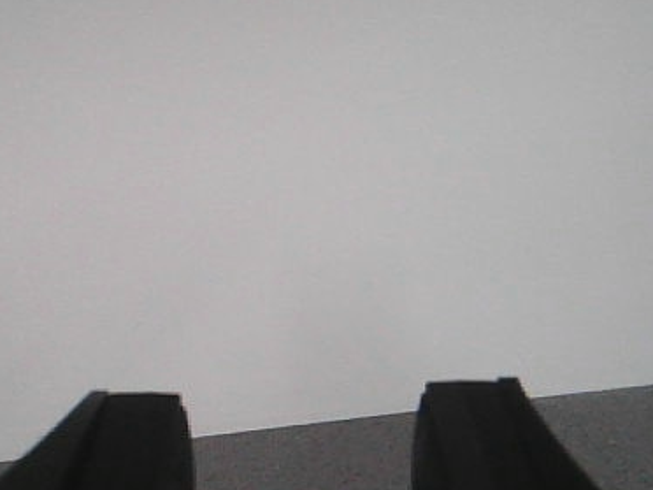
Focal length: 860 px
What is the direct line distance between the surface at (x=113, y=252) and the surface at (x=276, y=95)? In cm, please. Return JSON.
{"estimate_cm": 18}

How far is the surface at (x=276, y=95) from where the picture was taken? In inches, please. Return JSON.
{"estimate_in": 25}

